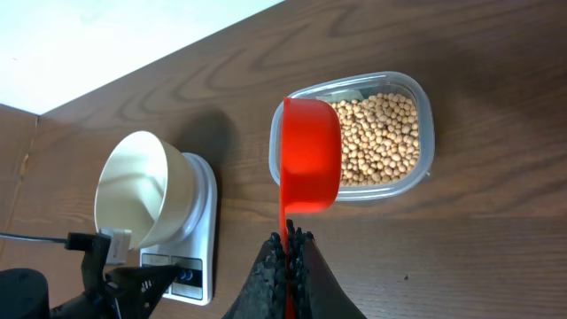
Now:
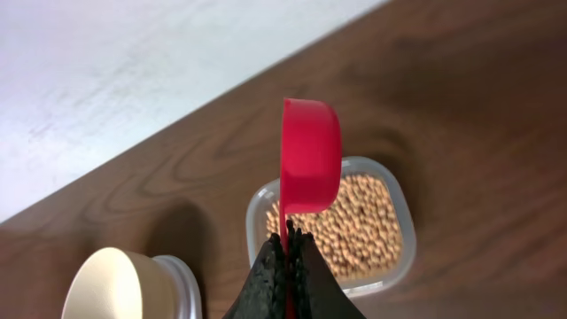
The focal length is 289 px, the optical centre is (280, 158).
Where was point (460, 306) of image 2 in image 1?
[458, 231]
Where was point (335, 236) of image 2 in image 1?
[354, 146]
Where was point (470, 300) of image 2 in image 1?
[470, 228]
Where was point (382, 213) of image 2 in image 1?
[405, 130]
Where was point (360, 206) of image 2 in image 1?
[385, 123]
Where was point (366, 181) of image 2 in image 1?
[397, 100]
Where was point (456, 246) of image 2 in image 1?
[471, 179]
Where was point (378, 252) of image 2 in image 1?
[393, 166]
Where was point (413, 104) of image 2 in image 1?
[465, 34]
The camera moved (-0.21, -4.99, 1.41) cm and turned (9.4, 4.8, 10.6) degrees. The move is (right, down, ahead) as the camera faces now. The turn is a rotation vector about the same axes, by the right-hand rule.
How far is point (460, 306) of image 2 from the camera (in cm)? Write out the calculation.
In image 1: (458, 231)
Lens distortion: small
Corrected for the turn = (458, 231) rotated by (-9.4, -4.8, -10.6) degrees = (448, 246)
Parallax in y = 246 - 306 = -60 px
Pixels from centre = 246 - 158 = 88 px
Depth = (focal length * move down - pixels from centre * move ahead) / parallax = (289 * (-4.99) - 88 * 1.41) / (-60) = (-1442.11 - 124.08) / (-60) = -1566.19 / (-60) = 26.1 cm
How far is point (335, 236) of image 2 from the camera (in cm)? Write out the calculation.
In image 1: (354, 146)
Lens distortion: small
Corrected for the turn = (354, 146) rotated by (-9.4, -4.8, -10.6) degrees = (330, 182)
Parallax in y = 182 - 236 = -54 px
Pixels from centre = 182 - 158 = 24 px
Depth = (focal length * move down - pixels from centre * move ahead) / parallax = (289 * (-4.99) - 24 * 1.41) / (-54) = (-1442.11 - 33.84) / (-54) = -1475.95 / (-54) = 27.3 cm
